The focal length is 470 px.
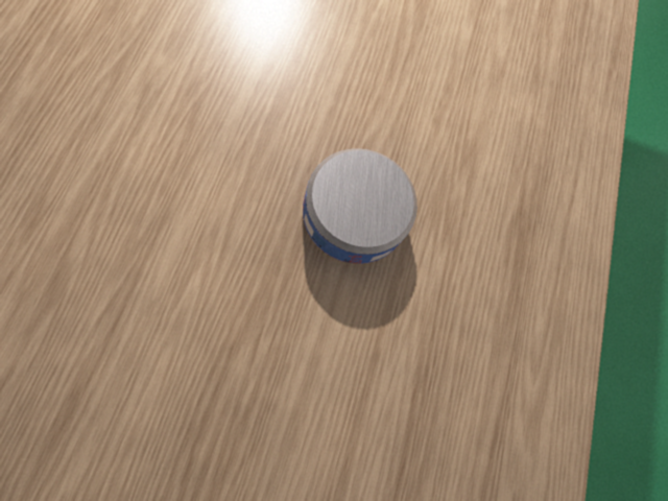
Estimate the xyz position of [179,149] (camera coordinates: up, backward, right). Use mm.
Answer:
(80, -370, -123)

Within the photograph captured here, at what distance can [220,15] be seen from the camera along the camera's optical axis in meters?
0.414

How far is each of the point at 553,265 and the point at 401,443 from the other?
0.641 ft

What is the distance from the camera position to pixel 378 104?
41.3 cm

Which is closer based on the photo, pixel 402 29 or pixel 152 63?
pixel 152 63

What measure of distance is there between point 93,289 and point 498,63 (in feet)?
1.332

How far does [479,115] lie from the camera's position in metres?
0.428

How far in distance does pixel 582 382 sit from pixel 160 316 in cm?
32.6

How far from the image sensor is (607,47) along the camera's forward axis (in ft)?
1.572

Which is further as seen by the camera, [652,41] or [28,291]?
[652,41]

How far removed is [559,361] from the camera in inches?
14.56

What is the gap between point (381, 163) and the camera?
356 millimetres

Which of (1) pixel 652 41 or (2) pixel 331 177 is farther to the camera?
(1) pixel 652 41

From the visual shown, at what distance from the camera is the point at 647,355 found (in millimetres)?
1143

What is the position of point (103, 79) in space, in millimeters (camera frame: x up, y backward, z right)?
(138, -377, -186)

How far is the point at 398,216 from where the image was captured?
0.345 m

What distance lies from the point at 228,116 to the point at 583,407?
36.5 centimetres
